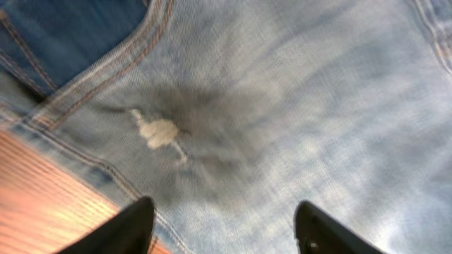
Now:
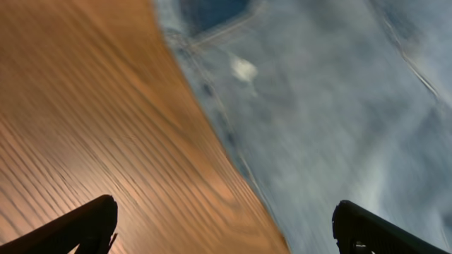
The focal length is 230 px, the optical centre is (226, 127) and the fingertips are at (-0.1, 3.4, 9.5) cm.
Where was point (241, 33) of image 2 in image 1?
[125, 68]
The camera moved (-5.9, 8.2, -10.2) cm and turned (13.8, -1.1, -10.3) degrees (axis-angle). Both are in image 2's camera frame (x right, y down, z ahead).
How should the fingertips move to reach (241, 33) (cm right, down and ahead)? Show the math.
Same point in image 1: (125, 68)
Lens distortion: small
Corrected for the turn = (125, 68) rotated by (-13.8, 1.1, 10.3) degrees = (141, 109)
Disparity in x = 141 - 241 = -100 px
Pixels from centre = 141 - 226 = -85 px
Depth = (focal length * move right - pixels from centre * move ahead) / disparity = (230 * (-5.9) - (-85) * (-10.2)) / (-100) = (-1357 - 867) / (-100) = -2224 / (-100) = 22.2 cm
Right of the camera = (x - centre x) * depth / focal length = (241 - 226) * 22.2 / 230 = 1.4 cm
Down from the camera = (y - centre y) * depth / focal length = (33 - 127) * 22.2 / 230 = -9.1 cm
Offset = (right, down, depth) - fingertips = (1.4, -9.1, 22.2) - (-0.1, 3.4, 9.5) = (1.5, -12.5, 12.7) cm
If I closed now, would that point be between the fingertips? no
